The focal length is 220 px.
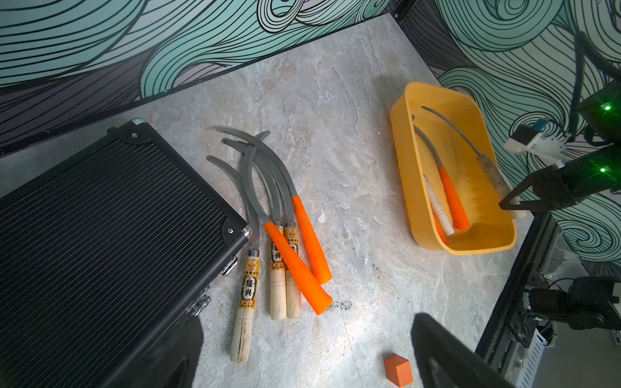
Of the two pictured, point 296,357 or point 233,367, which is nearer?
point 233,367

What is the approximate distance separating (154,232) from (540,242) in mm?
903

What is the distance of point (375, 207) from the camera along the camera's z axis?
44.5 cm

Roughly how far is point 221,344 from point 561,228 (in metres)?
0.96

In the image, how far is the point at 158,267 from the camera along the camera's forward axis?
0.25 meters

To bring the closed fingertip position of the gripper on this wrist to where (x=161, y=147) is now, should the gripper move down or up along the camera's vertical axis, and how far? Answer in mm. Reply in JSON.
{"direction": "up", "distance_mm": 110}

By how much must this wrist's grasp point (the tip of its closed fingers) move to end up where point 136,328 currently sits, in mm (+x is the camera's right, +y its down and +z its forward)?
(-178, 77, 132)

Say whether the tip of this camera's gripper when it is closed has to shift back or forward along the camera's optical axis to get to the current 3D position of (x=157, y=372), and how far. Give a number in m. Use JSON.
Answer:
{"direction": "back", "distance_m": 0.029}

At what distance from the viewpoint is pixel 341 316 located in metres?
0.37

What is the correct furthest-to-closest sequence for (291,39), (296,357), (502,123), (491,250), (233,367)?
(502,123)
(291,39)
(491,250)
(296,357)
(233,367)

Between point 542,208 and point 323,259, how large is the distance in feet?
1.29

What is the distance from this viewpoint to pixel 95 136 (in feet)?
1.01

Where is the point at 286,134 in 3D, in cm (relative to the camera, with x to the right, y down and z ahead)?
(-3.8, -11.4, 41.8)

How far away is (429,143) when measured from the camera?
0.54 meters

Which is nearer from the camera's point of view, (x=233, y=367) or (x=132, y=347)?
(x=132, y=347)

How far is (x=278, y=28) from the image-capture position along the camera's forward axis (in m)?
0.43

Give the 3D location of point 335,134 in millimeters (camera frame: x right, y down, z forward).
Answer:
(60, -125, 457)

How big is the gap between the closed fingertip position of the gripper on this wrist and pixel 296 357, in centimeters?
29.2

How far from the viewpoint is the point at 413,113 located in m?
0.55

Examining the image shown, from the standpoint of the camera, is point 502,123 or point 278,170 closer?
point 278,170

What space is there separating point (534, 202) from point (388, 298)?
1.020 ft

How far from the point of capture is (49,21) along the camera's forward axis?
0.23 metres

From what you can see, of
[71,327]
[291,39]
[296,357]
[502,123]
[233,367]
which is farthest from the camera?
[502,123]

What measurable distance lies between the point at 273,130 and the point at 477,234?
0.51 metres

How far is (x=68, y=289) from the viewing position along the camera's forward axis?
0.22 meters

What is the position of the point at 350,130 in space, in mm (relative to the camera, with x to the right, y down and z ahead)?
(95, -136, 474)

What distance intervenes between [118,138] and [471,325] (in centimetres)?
68.5
